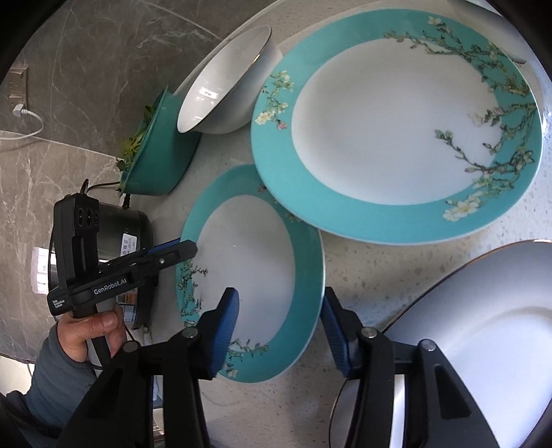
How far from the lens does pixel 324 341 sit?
12.0 cm

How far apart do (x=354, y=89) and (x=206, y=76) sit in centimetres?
20.5

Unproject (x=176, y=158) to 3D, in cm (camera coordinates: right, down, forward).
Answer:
(-14.1, -11.3, 25.9)

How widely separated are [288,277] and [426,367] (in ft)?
0.34

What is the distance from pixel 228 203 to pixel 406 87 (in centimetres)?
18.5

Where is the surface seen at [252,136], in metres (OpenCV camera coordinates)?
(-0.018, -0.076, 0.144)

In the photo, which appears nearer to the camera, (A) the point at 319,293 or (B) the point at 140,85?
(A) the point at 319,293

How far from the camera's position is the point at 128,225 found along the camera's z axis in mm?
280

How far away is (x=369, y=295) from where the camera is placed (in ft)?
0.35

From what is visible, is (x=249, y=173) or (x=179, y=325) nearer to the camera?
(x=249, y=173)

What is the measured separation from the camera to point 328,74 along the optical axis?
141mm

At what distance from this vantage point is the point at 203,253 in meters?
0.21

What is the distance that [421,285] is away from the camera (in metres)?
0.09

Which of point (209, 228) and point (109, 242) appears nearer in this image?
point (209, 228)

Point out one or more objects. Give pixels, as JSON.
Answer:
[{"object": "grey marble wall", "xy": [86, 86]}]

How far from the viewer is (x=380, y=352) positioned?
0.06m

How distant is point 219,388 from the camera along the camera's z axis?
0.588ft

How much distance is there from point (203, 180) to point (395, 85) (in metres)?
0.23
